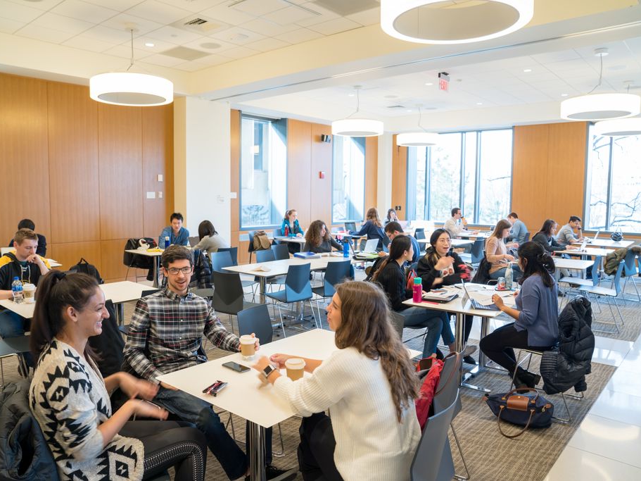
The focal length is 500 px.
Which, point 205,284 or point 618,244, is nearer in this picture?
point 205,284

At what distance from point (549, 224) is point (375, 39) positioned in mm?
4491

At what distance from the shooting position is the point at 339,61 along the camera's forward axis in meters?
6.87

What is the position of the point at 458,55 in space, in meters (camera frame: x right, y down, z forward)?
(1.73, -2.32, 6.36)

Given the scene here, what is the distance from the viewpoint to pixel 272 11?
5997 millimetres

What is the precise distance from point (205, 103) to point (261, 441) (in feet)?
26.3

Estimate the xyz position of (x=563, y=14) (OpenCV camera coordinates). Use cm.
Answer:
(241, -224, 505)

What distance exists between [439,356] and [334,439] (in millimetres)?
1765

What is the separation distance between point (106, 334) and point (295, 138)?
9588 mm

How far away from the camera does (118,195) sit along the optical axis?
28.9ft

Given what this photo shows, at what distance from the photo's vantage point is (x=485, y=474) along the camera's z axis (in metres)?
3.08

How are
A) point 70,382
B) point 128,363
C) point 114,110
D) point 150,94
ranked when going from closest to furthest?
point 70,382 < point 128,363 < point 150,94 < point 114,110

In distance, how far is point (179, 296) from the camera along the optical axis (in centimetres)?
292

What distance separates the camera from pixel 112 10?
6016 millimetres

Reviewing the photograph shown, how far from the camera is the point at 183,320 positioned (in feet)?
9.52

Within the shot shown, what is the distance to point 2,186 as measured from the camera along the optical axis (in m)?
7.40

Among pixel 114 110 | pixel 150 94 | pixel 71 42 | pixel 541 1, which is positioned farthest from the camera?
pixel 114 110

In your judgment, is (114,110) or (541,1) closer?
(541,1)

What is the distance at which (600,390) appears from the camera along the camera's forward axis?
4.40 metres

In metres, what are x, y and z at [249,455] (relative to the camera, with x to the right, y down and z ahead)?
(-0.36, 1.10, 2.57)

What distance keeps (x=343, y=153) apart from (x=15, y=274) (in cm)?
1020

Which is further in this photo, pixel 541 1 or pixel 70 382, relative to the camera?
pixel 541 1

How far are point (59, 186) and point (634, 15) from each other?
797 cm
